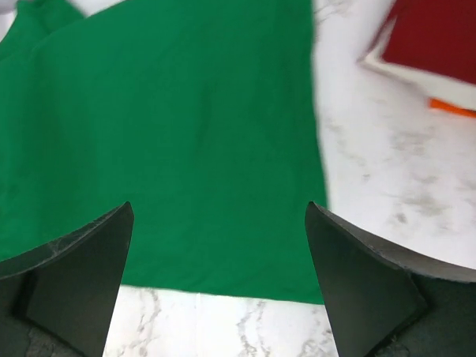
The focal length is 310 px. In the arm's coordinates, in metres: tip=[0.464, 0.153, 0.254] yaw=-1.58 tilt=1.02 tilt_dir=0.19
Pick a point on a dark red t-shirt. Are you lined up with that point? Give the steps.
Dark red t-shirt: pixel (436, 26)
Where the gripper would land, going straight down: (279, 208)
Gap right in the picture ≈ 0.145 m
Gap up in the picture ≈ 0.146 m
Picture right, in the arm's axes = (cos(yaw), sin(yaw)) = (cos(-1.58), sin(-1.58)) = (-0.009, -1.000)
Picture up, in the arm's axes = (-sin(yaw), cos(yaw)) = (1.000, -0.009)
Move = gap right × picture right + gap up × picture up = 0.145 × (-0.009, -1.000) + 0.146 × (1.000, -0.009) = (0.145, -0.146) m
Goal = tip + move = (0.464, 0.153) + (0.145, -0.146) = (0.609, 0.007) m
Distance to move = √(0.145² + (-0.146)²) = 0.206 m
Lined up (within 0.02 m)? 0.206 ≥ 0.02, so no
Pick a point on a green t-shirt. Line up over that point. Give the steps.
Green t-shirt: pixel (168, 137)
Where the gripper would land, going straight down: (279, 208)
Gap right in the picture ≈ -0.147 m
Gap up in the picture ≈ 0.097 m
Picture right, in the arm's axes = (cos(yaw), sin(yaw)) = (cos(-1.58), sin(-1.58)) = (-0.009, -1.000)
Picture up, in the arm's axes = (-sin(yaw), cos(yaw)) = (1.000, -0.009)
Move = gap right × picture right + gap up × picture up = -0.147 × (-0.009, -1.000) + 0.097 × (1.000, -0.009) = (0.098, 0.146) m
Goal = tip + move = (0.464, 0.153) + (0.098, 0.146) = (0.562, 0.299) m
Distance to move = √(0.098² + 0.146²) = 0.176 m
Lined up before the move (within 0.02 m)? 0.176 ≥ 0.02, so no
